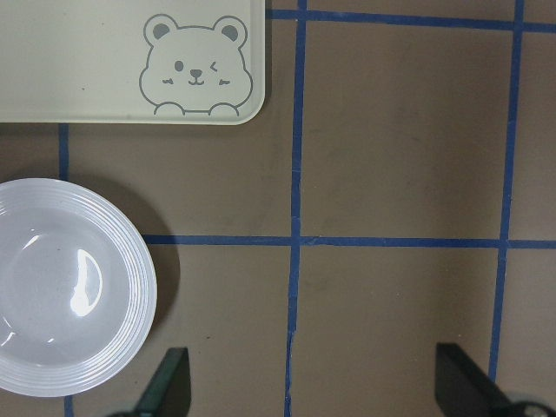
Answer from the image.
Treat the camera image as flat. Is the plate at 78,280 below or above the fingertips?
Above.
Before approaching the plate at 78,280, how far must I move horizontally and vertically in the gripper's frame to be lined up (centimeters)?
Left: 22.6 cm; down: 4.8 cm.
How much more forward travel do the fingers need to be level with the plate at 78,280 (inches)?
10.4 in.
